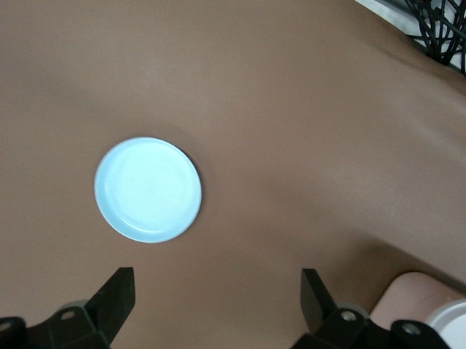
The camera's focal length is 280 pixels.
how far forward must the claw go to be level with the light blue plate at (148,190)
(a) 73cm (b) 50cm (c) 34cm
(c) 34cm
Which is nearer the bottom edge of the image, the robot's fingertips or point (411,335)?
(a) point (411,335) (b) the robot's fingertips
(a) point (411,335)
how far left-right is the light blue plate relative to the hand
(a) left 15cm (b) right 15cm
(a) left 15cm
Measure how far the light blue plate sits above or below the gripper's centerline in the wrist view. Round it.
Up 1cm
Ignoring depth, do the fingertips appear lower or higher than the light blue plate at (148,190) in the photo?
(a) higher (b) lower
(b) lower
